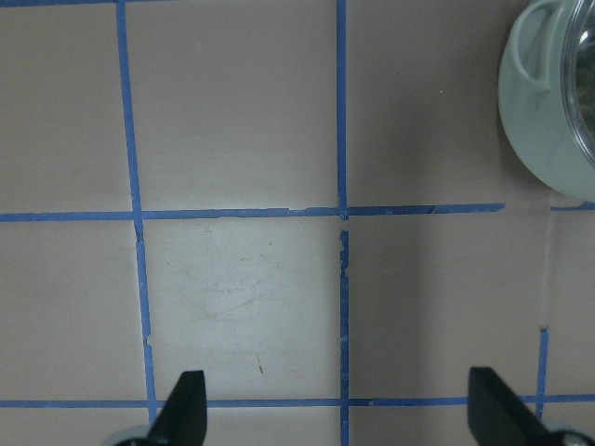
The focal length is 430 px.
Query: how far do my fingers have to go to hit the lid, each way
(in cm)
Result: 21.2 to the right, 18.0 up and 21.0 forward
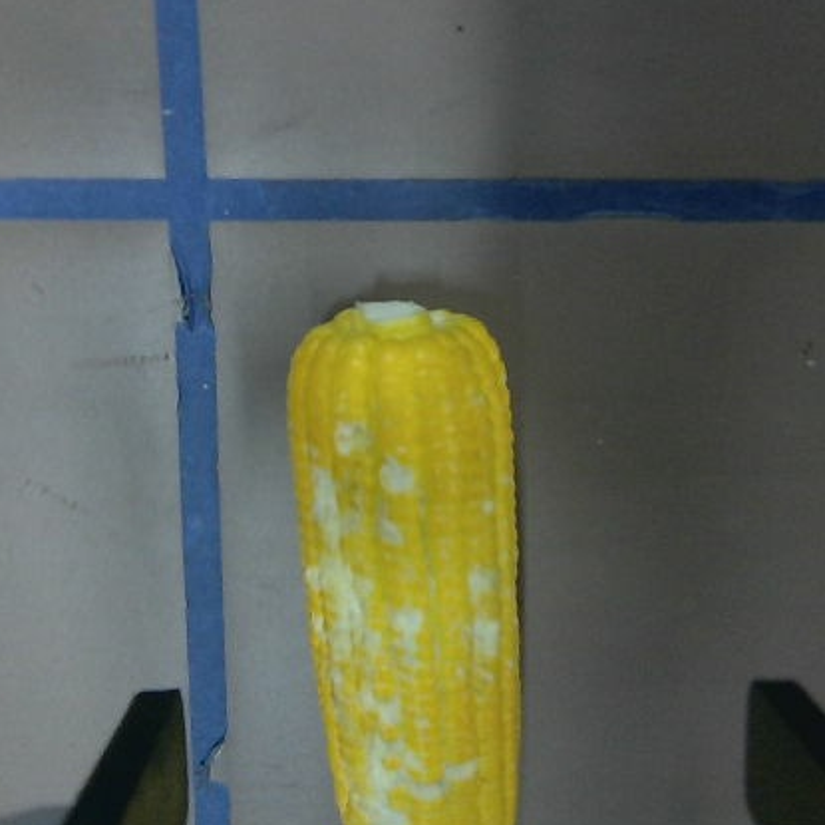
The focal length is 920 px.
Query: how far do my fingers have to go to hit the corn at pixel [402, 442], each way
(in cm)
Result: 1.0 to the left, 4.1 up and 3.0 forward
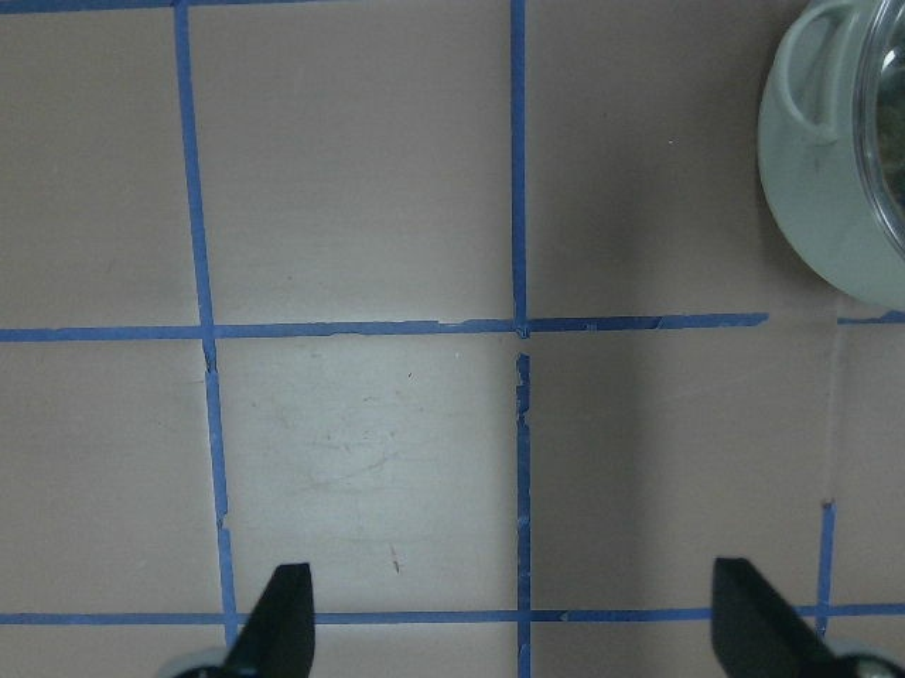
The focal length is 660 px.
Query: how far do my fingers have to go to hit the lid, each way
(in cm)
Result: 20.9 to the right, 17.8 up and 20.4 forward
